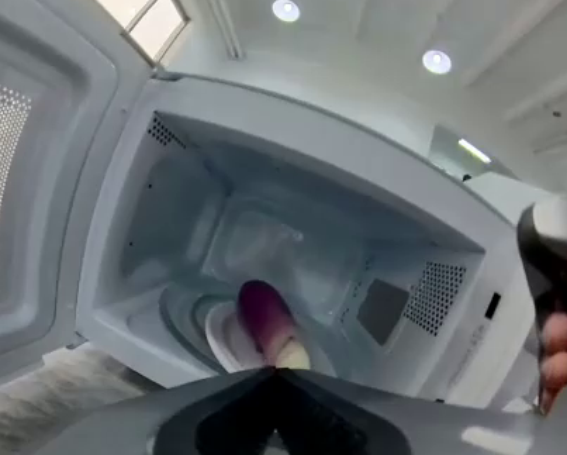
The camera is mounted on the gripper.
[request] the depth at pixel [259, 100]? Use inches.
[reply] around 5.5 in
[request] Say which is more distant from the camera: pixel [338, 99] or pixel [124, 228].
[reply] pixel [338, 99]
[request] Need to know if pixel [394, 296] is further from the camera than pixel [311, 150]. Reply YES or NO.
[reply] YES
